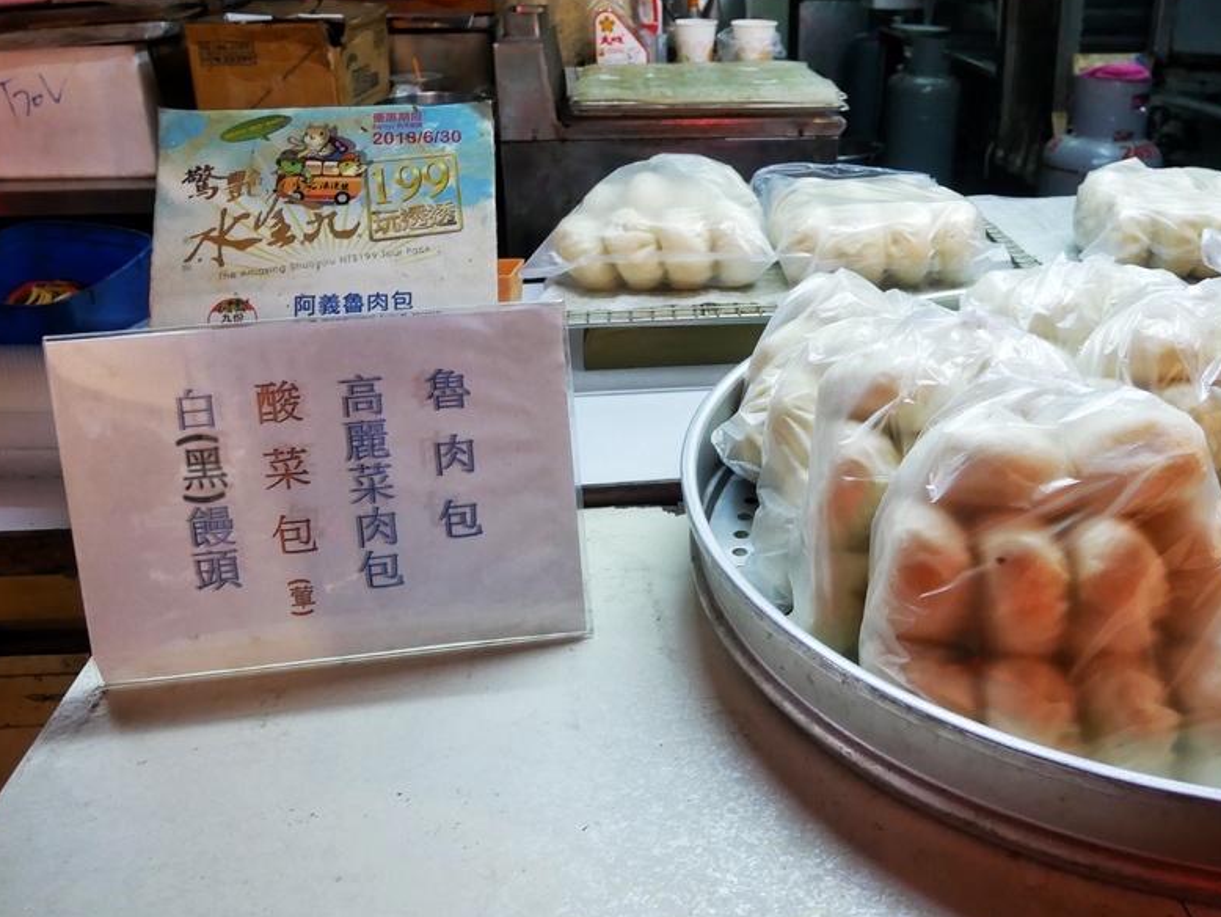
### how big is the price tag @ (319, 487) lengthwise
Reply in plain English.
around 0.321 m

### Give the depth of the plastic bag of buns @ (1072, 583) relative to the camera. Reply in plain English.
It's 0.706 m away.

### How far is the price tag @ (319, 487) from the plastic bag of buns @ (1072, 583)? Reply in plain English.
Straight line: 0.468 m.

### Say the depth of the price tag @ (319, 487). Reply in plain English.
Around 0.806 m.

